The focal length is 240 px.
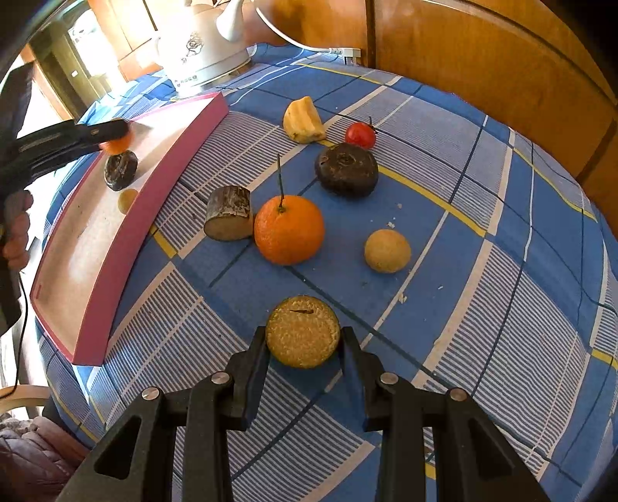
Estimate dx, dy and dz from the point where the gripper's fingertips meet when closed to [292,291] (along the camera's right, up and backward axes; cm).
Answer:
(-0.8, 2.4, -1.0)

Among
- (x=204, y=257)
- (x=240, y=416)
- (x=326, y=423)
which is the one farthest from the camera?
(x=204, y=257)

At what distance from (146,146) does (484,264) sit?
38.2 centimetres

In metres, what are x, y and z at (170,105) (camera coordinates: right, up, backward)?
(-0.174, 0.214, -0.216)

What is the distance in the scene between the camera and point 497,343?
0.358ft

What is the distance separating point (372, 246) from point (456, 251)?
6.5 centimetres

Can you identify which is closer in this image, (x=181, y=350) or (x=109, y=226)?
(x=181, y=350)

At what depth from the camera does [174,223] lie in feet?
0.552

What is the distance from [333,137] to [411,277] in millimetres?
141

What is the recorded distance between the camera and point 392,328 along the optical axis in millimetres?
124

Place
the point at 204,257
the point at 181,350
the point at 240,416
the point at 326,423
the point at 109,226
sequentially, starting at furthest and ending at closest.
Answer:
1. the point at 109,226
2. the point at 204,257
3. the point at 181,350
4. the point at 326,423
5. the point at 240,416

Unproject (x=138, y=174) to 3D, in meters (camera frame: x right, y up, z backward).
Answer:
(-0.186, 0.107, -0.204)

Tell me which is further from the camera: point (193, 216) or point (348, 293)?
point (193, 216)

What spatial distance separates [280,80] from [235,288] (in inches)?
11.41

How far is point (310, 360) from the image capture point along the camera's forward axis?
99 mm

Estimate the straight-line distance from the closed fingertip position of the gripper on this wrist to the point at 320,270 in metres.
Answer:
0.039

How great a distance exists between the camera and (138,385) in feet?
0.393

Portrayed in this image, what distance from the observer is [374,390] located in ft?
0.240

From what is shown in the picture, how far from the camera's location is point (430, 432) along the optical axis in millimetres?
99

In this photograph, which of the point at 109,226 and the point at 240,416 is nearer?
the point at 240,416

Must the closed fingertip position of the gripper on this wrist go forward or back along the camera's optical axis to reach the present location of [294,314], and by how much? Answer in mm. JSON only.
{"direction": "back", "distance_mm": 23}

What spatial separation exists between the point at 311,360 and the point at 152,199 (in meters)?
0.172

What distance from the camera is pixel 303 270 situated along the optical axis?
0.471 feet

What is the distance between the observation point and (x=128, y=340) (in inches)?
5.23

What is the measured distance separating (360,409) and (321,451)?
60 mm

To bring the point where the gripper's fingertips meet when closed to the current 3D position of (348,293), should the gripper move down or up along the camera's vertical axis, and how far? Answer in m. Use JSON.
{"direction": "up", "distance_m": 0.023}

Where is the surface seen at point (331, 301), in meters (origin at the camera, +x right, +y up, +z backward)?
(0.016, -0.018, -0.135)
